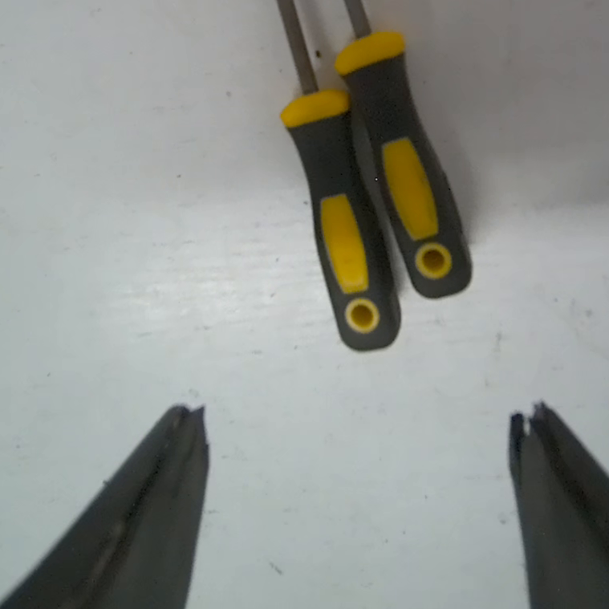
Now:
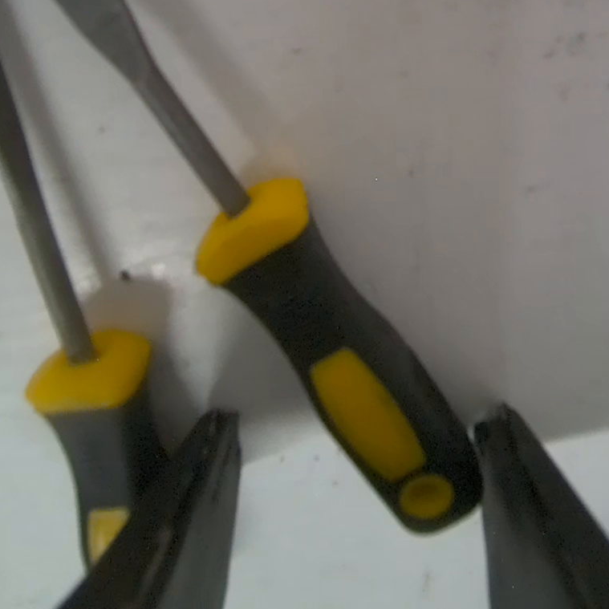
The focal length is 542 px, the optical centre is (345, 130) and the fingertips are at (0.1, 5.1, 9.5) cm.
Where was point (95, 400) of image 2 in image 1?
[325, 112]
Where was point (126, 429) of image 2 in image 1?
[343, 139]
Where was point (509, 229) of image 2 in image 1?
[570, 32]
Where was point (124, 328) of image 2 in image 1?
[322, 87]
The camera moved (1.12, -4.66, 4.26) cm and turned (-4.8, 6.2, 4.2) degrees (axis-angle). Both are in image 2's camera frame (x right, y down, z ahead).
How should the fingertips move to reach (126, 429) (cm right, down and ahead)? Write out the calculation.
In image 1: (343, 139)
Lens distortion: small
Without the rotation = (343, 139) rotated by (4.8, -6.2, -4.2) degrees = (283, 96)
Parallax in y = 96 - 429 = -333 px
Pixels from centre = 96 - 130 = -34 px
Depth = (focal length × move down - pixels from centre × move ahead) / parallax = (542 × (-4.66) - (-34) × 4.26) / (-333) = (-2525.72 - (-144.84)) / (-333) = -2380.88 / (-333) = 7.1 cm
Right of the camera ≈ -2.9 cm
Down from the camera ≈ 3.7 cm
From the fingertips = (right, down, depth) - fingertips = (-2.9, 3.7, 7.1) - (0.1, 5.1, 9.5) = (-3.0, -1.4, -2.4) cm
Is that point where the fingertips would close? no
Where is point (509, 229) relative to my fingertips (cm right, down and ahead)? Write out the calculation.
In image 1: (570, 32)
Lens distortion: small
Without the rotation = (570, 32) rotated by (4.8, -6.2, -4.2) degrees = (498, -25)
Parallax in y = -25 - 229 = -254 px
Pixels from centre = -25 - 130 = -155 px
Depth = (focal length × move down - pixels from centre × move ahead) / parallax = (542 × (-4.66) - (-155) × 4.26) / (-254) = (-2525.72 - (-660.3)) / (-254) = -1865.42 / (-254) = 7.3 cm
Right of the camera = (x - centre x) × depth / focal length = (509 - 345) × 7.3 / 542 = 2.2 cm
Down from the camera = (y - centre y) × depth / focal length = (229 - 130) × 7.3 / 542 = 1.3 cm
From the fingertips = (right, down, depth) - fingertips = (2.2, 1.3, 7.3) - (0.1, 5.1, 9.5) = (2.1, -3.8, -2.2) cm
Is that point where the fingertips would close? no
